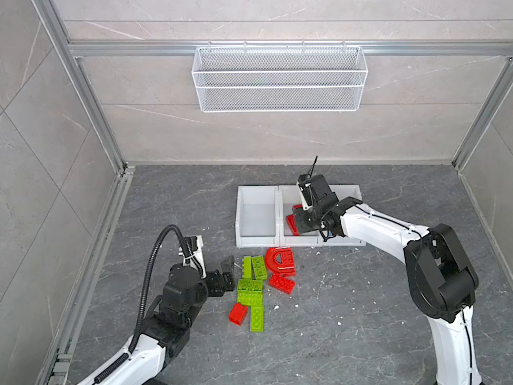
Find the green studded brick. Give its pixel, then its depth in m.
(246, 298), 0.917 m
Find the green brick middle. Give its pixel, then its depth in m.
(244, 284), 0.931 m
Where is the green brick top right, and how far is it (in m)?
(257, 263), 0.972 m
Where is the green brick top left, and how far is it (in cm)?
(247, 261), 96.2 cm
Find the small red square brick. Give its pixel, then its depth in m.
(236, 315), 0.888 m
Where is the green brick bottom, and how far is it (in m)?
(256, 313), 0.892 m
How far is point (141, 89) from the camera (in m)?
1.047
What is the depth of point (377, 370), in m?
0.815
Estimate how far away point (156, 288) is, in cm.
94.6
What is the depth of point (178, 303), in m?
0.633
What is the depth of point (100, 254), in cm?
103.7
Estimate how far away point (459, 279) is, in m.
0.566
